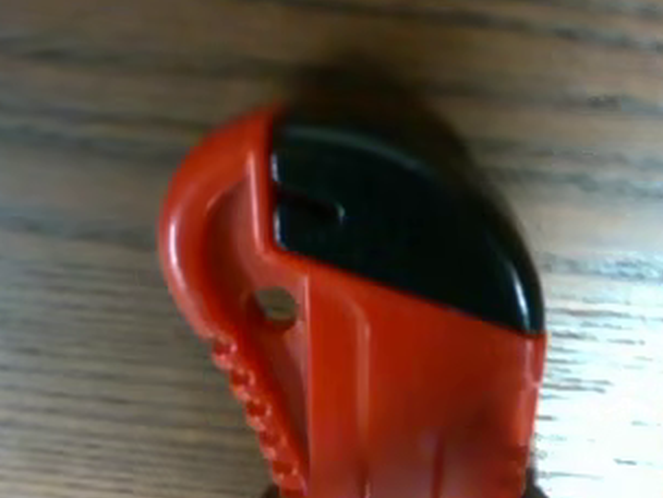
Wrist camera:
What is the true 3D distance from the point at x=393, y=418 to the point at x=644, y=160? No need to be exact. 39mm
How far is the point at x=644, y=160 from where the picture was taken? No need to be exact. 74mm
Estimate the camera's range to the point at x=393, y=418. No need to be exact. 73mm
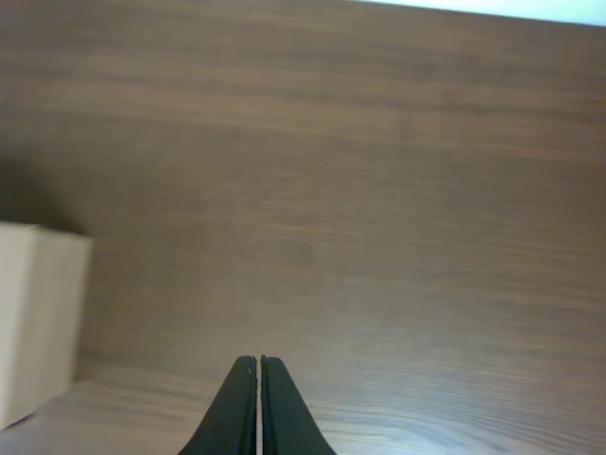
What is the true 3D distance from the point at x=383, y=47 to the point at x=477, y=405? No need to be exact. 352mm
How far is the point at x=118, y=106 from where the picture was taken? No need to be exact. 383mm
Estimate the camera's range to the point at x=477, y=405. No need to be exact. 385mm
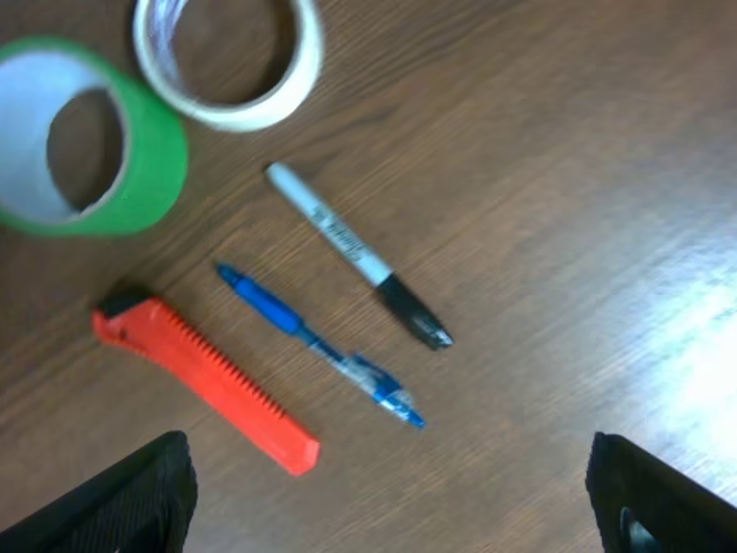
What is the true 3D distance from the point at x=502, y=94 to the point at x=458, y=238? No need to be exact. 80mm
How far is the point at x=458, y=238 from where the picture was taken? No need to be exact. 271mm
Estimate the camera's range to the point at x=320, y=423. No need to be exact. 287mm
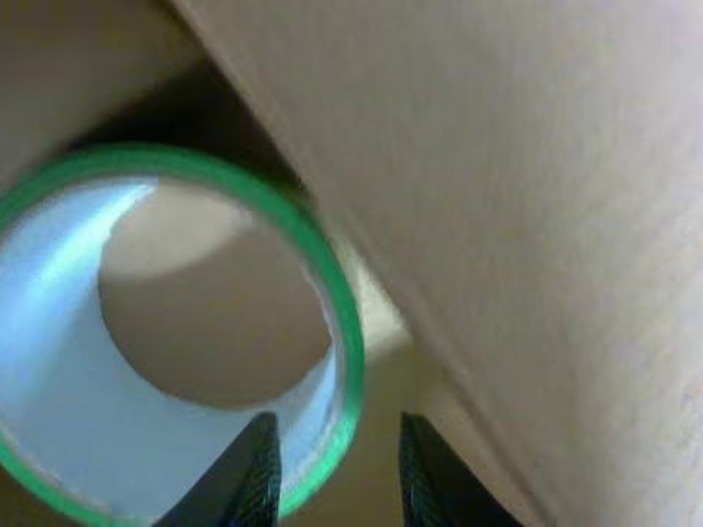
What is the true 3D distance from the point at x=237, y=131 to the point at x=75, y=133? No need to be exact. 53mm
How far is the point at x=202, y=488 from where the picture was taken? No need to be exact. 64mm
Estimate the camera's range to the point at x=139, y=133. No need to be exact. 145mm
